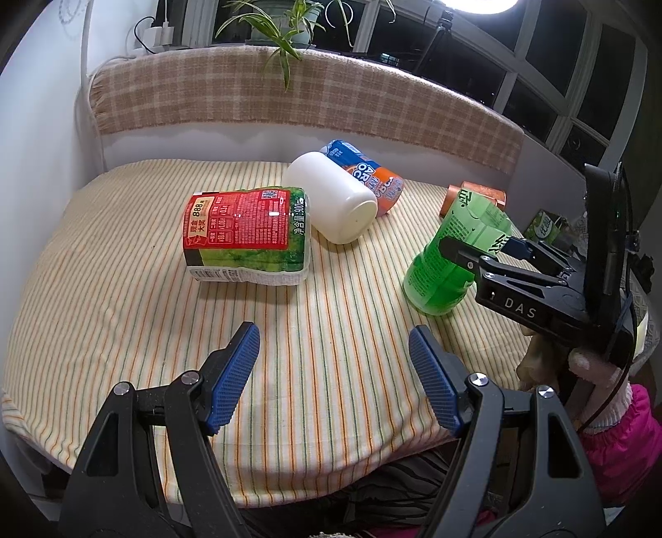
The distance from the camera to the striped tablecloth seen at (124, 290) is 0.181 metres.
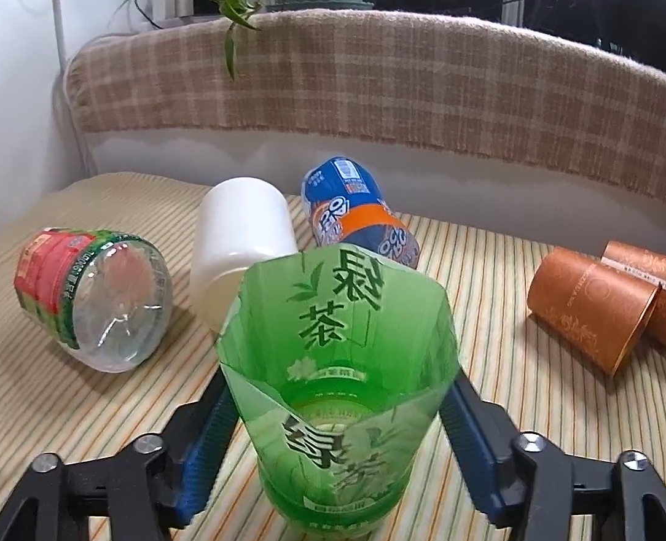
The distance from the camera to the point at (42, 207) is 0.402 metres.
